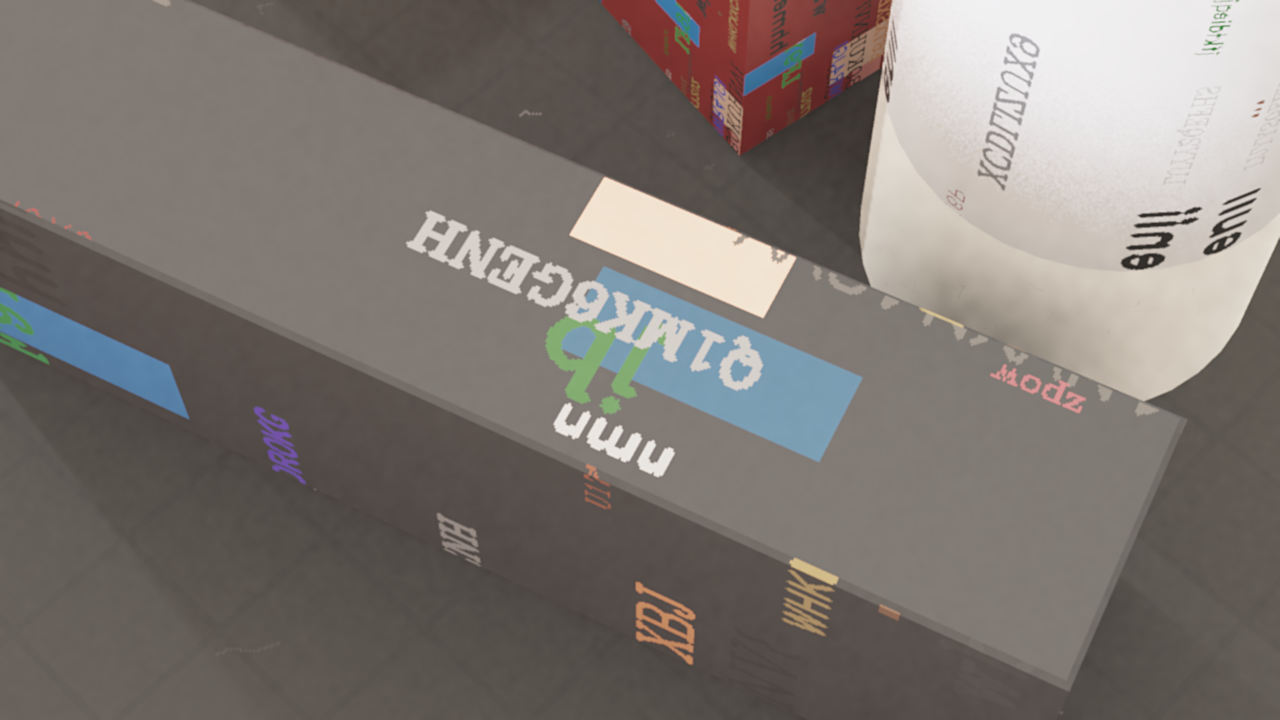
Judging from the image, how far is the spot at column 928, row 575 from the spot at column 1251, row 291? I need it in centimetres. No need to be exact. Use a full sentence.

From the spot at column 928, row 575 to the spot at column 1251, row 291 it is 9 centimeters.

How far is the spot at column 928, row 575 from me, looking through this camera? I need it in centimetres. No need to be exact. Use a full sentence.

From the viewpoint of this photo, the spot at column 928, row 575 is 27 centimeters away.

Where along the depth axis is the spot at column 905, row 85, counting from the camera? I need it in centimetres. No need to be exact. Use a full sentence.

Measured from the camera, the spot at column 905, row 85 is 30 centimeters away.

